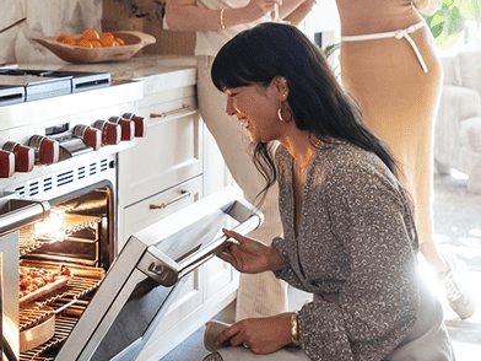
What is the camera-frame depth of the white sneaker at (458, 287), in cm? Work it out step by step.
Opposite edges: (442, 253), (470, 317)
Real size across the line of sight ≈ 26.6 cm
Apparent size = √((470 − 442)² + (317 − 253)²) = 70 px
Focal length ≈ 930 px
Depth = focal length × real size ÷ apparent size = 930 × 26.6 ÷ 70 = 353.4 cm
